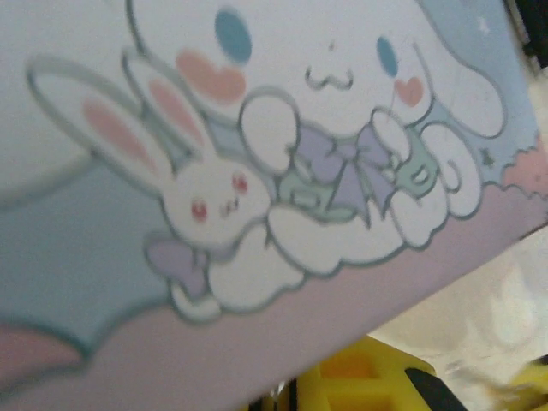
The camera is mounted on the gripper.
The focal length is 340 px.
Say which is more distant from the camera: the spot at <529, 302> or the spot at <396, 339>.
spot at <529, 302>
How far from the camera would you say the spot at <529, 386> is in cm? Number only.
10.9
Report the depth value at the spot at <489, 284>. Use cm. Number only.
21.3
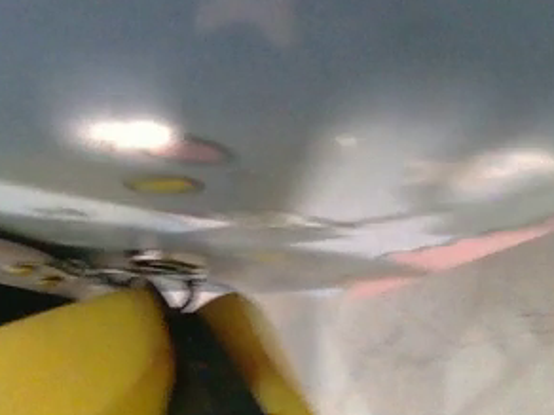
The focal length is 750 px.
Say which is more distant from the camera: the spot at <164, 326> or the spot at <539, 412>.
spot at <539, 412>
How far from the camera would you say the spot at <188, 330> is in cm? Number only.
10.4
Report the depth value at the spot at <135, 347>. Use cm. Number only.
9.8
